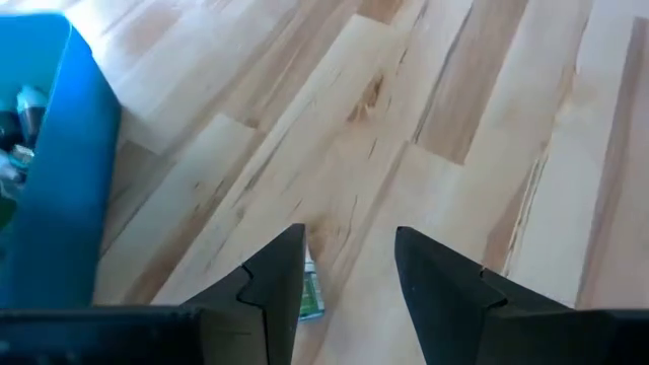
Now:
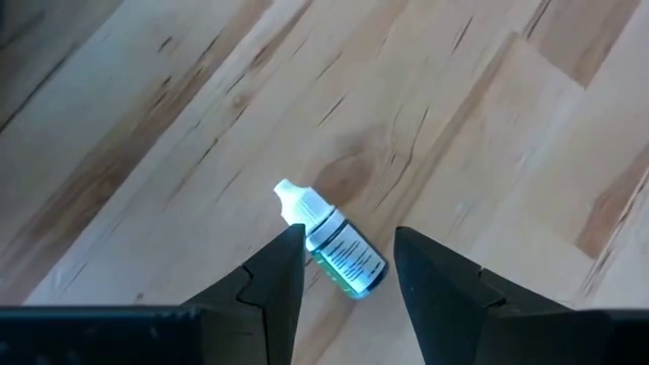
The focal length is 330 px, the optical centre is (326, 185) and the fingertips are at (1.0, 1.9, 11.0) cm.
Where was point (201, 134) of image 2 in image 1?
[219, 233]
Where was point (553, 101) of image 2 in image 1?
[441, 177]
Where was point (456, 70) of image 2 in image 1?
[372, 170]
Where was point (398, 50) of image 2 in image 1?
[333, 165]
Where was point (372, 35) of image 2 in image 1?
[316, 160]
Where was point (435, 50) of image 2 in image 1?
[356, 161]
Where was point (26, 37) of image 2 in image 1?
[122, 196]
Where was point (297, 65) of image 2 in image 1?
[272, 184]
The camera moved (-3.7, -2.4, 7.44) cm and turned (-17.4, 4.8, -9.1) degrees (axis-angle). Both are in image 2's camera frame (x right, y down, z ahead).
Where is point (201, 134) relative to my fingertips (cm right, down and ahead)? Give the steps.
In image 1: (219, 233)
Lens distortion: small, but the shift is too small to rely on once the turn is undone
Depth by eye ≈ 12.6 cm
Right of the camera = (x - centre x) * depth / focal length = (201 - 326) * 12.6 / 330 = -4.8 cm
Down from the camera = (y - centre y) * depth / focal length = (134 - 185) * 12.6 / 330 = -1.9 cm
From the fingertips = (right, down, depth) - fingertips = (-4.8, -1.9, 12.6) - (1.0, 1.9, 11.0) = (-5.8, -3.8, 1.6) cm
Is that point where the fingertips would close? no
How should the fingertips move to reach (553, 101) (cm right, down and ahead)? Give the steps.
In image 1: (441, 177)
Lens distortion: small
Without the rotation = (441, 177) rotated by (17.4, -4.8, 9.1) degrees = (423, 92)
Disparity in x = 423 - 553 = -130 px
Pixels from centre = 423 - 326 = 97 px
Depth = (focal length * move right - pixels from centre * move ahead) / disparity = (330 * (-3.7) - 97 * 7.44) / (-130) = (-1221 - 721.68) / (-130) = -1942.68 / (-130) = 14.9 cm
Right of the camera ≈ 10.4 cm
Down from the camera ≈ -3.8 cm
From the fingertips = (right, down, depth) - fingertips = (10.4, -3.8, 14.9) - (1.0, 1.9, 11.0) = (9.4, -5.7, 3.9) cm
Is that point where the fingertips would close? no
